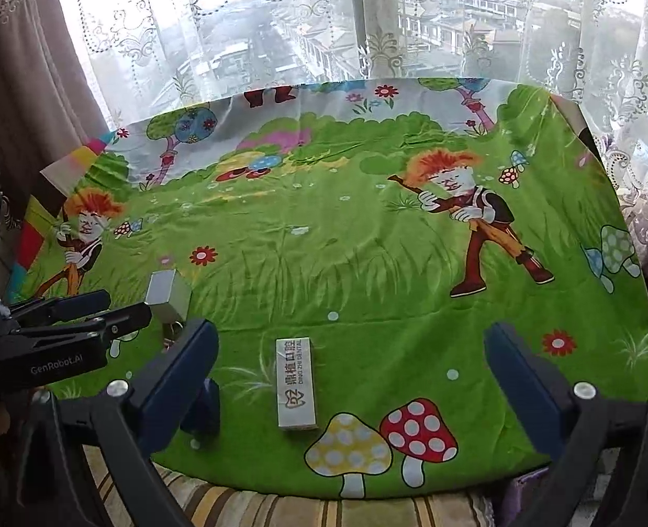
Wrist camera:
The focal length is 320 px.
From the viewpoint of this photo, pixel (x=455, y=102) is 49.2 centimetres away.
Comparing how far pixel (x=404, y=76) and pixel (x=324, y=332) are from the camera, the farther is pixel (x=404, y=76).
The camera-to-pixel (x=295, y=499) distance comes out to 19.5 centimetres.
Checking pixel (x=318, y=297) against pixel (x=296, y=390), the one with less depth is pixel (x=296, y=390).
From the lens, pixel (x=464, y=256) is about 31.1 centimetres away.
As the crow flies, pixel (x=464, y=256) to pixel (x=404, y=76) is 42.4 centimetres.
